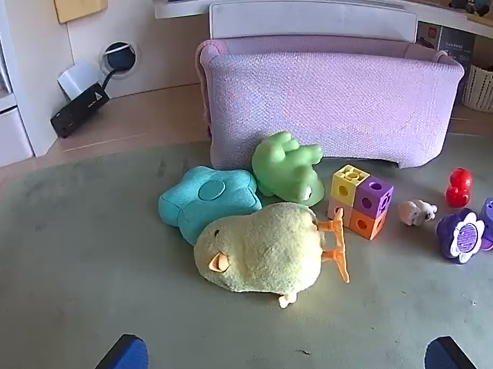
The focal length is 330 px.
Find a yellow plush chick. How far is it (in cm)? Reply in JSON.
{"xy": [271, 248], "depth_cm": 17.1}
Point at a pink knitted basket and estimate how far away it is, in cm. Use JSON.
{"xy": [354, 97], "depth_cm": 23.4}
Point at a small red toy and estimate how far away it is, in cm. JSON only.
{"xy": [458, 188], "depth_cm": 24.0}
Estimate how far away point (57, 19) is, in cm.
35.1
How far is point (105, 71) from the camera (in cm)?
45.8
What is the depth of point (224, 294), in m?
0.189
